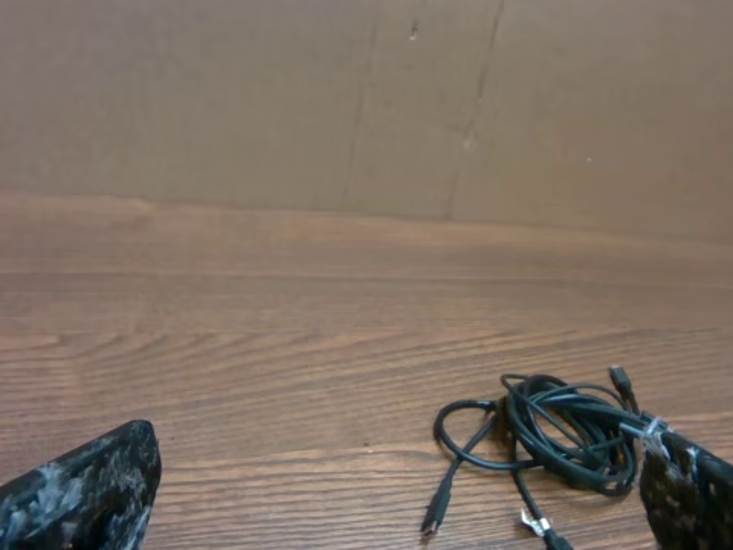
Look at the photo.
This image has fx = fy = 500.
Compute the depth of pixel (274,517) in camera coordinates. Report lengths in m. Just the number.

0.27

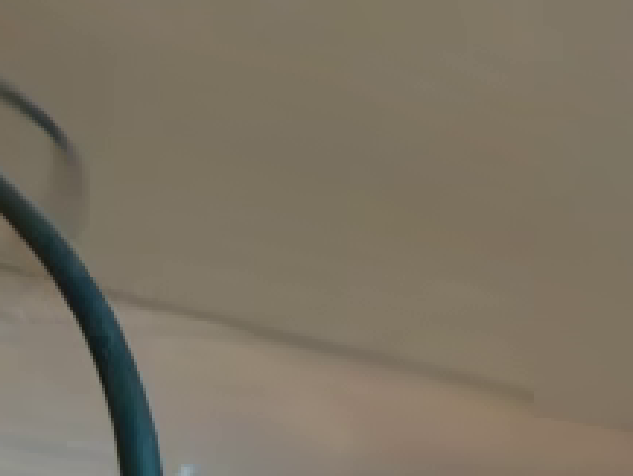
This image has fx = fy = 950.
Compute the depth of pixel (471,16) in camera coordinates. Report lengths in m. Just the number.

0.51

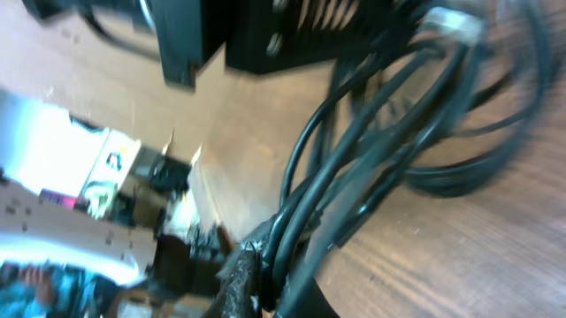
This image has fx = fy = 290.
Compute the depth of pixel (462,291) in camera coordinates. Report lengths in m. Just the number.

0.24

